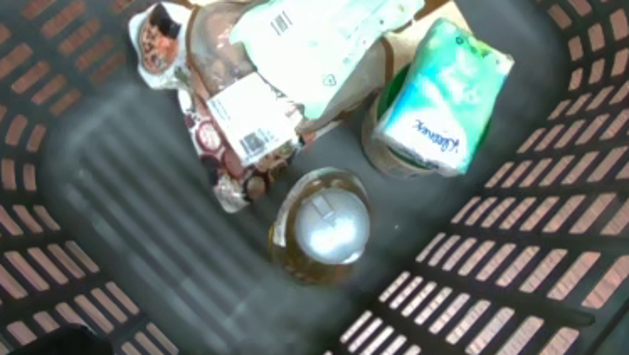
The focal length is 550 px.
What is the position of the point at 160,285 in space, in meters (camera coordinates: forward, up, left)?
(0.372, -0.071, 0.100)

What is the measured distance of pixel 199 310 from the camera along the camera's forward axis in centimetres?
37.3

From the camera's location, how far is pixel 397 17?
1.195 ft

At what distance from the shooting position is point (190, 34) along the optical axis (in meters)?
0.35

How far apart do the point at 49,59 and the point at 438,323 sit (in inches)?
9.83

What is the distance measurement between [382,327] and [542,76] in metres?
0.23

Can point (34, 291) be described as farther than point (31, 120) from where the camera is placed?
No

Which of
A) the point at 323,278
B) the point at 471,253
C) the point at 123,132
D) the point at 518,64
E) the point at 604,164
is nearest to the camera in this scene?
the point at 323,278

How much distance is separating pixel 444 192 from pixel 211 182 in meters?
0.16

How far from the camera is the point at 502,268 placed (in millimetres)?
265

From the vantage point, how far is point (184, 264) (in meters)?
0.38

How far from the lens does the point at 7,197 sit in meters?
0.31

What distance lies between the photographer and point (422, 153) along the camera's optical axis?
0.29m

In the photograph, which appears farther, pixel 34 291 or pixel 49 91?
pixel 49 91

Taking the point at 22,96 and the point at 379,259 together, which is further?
the point at 379,259

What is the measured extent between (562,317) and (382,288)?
0.19 metres

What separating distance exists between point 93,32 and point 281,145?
0.418 ft

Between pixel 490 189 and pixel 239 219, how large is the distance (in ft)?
0.57

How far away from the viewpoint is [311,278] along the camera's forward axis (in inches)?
9.89

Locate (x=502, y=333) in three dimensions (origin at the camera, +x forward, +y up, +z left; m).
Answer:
(0.221, -0.064, -0.077)

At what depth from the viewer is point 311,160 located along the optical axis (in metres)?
0.39

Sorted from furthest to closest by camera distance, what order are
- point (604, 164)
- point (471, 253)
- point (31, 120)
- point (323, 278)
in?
1. point (31, 120)
2. point (471, 253)
3. point (604, 164)
4. point (323, 278)

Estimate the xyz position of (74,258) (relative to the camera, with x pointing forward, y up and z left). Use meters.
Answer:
(0.333, -0.047, 0.139)
